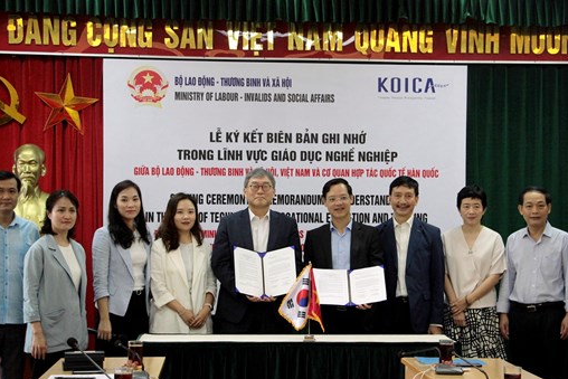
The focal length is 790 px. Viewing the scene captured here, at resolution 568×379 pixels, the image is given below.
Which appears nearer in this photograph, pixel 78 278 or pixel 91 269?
pixel 78 278

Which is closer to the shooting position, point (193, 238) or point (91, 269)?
point (193, 238)

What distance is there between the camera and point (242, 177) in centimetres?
586

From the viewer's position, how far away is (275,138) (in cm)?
588

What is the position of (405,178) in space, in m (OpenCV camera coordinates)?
(0.76, -0.07, 4.91)

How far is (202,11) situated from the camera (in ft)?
18.7

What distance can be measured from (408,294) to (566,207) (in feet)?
6.48

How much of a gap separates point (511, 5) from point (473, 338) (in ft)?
8.24

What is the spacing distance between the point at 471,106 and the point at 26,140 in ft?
11.0

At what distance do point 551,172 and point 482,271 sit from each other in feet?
5.04

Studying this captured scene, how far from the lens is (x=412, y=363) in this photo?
3688mm

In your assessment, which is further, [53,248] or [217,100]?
[217,100]

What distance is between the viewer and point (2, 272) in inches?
180

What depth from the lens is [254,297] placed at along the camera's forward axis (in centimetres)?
456

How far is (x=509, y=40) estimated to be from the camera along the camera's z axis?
6012 millimetres

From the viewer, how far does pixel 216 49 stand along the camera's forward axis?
19.4 feet

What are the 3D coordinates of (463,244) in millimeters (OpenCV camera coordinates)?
(1147, 350, 5003)

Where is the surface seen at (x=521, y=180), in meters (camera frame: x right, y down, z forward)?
(1.84, -0.07, 6.06)

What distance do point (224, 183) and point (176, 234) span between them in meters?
1.12

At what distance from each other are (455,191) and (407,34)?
4.10 ft

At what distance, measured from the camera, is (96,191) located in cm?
582
